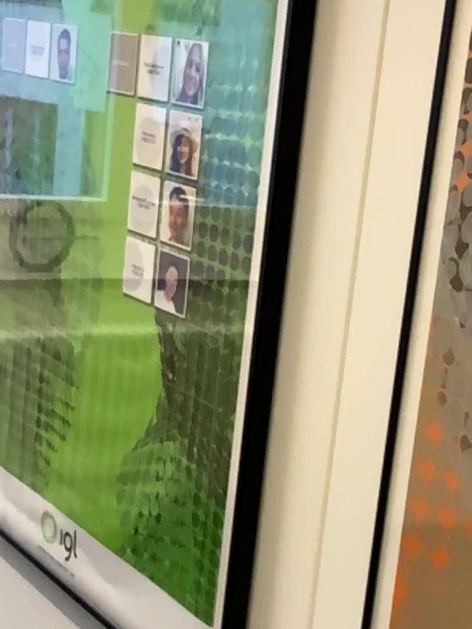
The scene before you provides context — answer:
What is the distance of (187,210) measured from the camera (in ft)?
5.19

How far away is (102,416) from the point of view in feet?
5.85

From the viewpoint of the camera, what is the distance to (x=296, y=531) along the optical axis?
144 cm

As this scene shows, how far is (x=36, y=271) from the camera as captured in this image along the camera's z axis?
1939 millimetres

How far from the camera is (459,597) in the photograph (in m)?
1.19

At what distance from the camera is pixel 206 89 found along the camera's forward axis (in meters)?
1.54

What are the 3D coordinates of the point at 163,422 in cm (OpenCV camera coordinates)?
(-9, 14, 164)

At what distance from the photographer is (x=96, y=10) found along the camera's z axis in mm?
1760

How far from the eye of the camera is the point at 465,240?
3.87ft

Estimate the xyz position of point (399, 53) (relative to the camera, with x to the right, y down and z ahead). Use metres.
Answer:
(0.16, -0.26, 1.28)

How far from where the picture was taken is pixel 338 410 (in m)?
1.37
